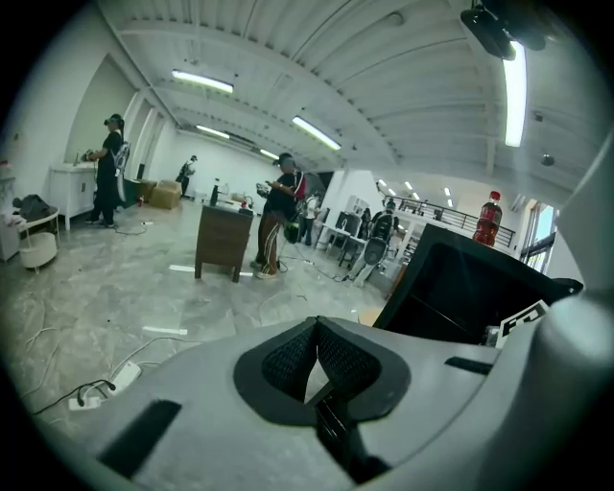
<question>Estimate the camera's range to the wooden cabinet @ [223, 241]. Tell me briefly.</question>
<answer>The depth is 4.1 feet.</answer>
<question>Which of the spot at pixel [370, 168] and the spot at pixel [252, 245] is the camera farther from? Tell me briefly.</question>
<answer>My answer is the spot at pixel [370, 168].</answer>
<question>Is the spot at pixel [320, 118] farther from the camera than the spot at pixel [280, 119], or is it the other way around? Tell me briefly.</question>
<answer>Looks like the spot at pixel [280, 119].</answer>
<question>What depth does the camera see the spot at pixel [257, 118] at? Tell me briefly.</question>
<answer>Approximately 9.2 feet.</answer>
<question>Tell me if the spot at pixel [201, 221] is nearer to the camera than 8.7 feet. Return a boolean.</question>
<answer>True</answer>
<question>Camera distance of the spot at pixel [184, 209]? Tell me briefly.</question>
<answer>I'd estimate 10.7 feet.</answer>
